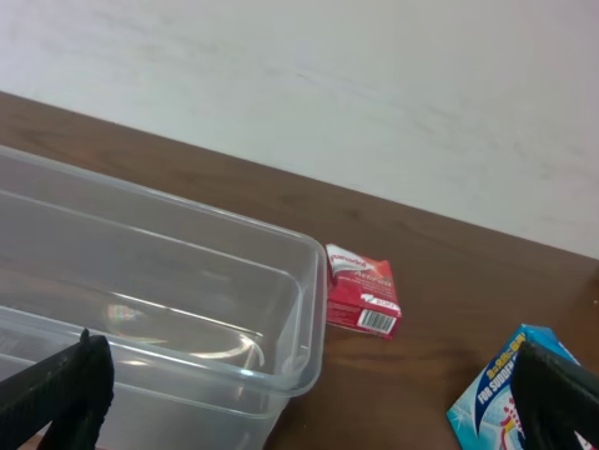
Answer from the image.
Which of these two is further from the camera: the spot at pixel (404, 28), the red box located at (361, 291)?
The spot at pixel (404, 28)
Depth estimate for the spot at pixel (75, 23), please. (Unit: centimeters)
53.4cm
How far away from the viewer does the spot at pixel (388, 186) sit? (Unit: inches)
24.4in
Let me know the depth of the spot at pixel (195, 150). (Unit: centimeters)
58.9cm
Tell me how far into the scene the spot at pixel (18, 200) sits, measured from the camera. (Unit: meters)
0.277m
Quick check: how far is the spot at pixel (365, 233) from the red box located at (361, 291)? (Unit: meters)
0.173m
